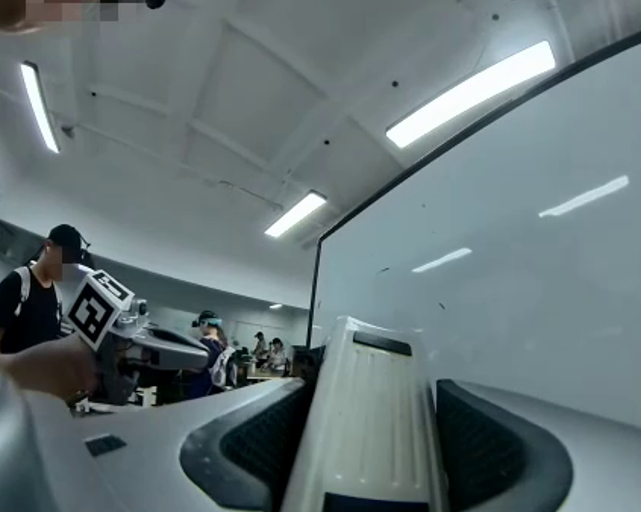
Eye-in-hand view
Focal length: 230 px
(1) For this image, is the camera closer to the pale grey eraser at (367, 435) or not, when compared with the spot at pixel (235, 202)?
Solution: yes
(2) Tell me if the spot at pixel (303, 327) is beyond 3.6 metres from the camera.
Solution: yes
(3) Looking at this photo, what's the depth of the spot at pixel (325, 223)?
Solution: 4.5 metres
(4) Now determine: the spot at pixel (376, 450) or the spot at pixel (478, 158), which is farther from the camera?
Solution: the spot at pixel (478, 158)
(5) Would you say the spot at pixel (175, 208) or the spot at pixel (337, 138) is farther from the camera?
Solution: the spot at pixel (175, 208)
(6) How far would I have to move to get from the spot at pixel (478, 158) to the pale grey eraser at (367, 435) in a straight line?
Solution: 0.3 metres
